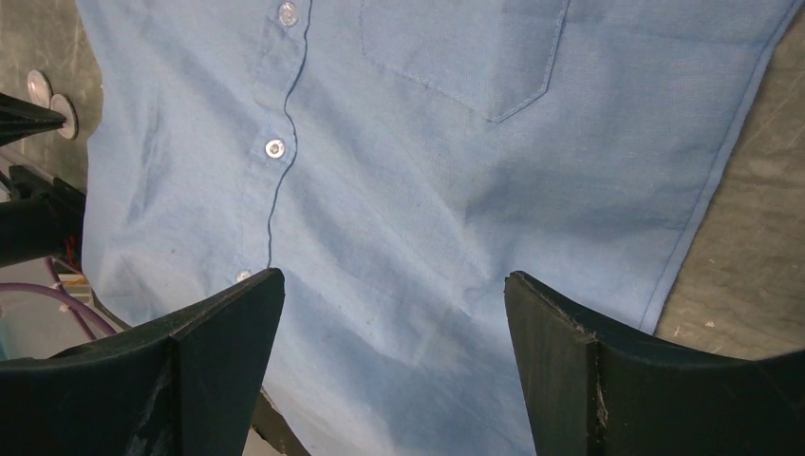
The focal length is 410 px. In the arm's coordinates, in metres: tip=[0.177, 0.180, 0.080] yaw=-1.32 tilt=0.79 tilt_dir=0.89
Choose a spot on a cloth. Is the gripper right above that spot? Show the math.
Cloth: pixel (401, 149)
Going straight down, the gripper lands at: (465, 236)
Gap right in the picture ≈ -0.037 m
Gap up in the picture ≈ 0.040 m
Picture right, in the arm's axes = (cos(yaw), sin(yaw)) = (cos(-1.32), sin(-1.32)) = (0.248, -0.969)
Picture up, in the arm's axes = (-sin(yaw), cos(yaw)) = (0.969, 0.248)
Move = gap right × picture right + gap up × picture up = -0.037 × (0.248, -0.969) + 0.040 × (0.969, 0.248) = (0.030, 0.046) m
New position = tip + move = (0.177, 0.180) + (0.030, 0.046) = (0.207, 0.226) m
Length of the move = √(0.030² + 0.046²) = 0.055 m
Lined up (within 0.02 m)? 0.055 ≥ 0.02, so no
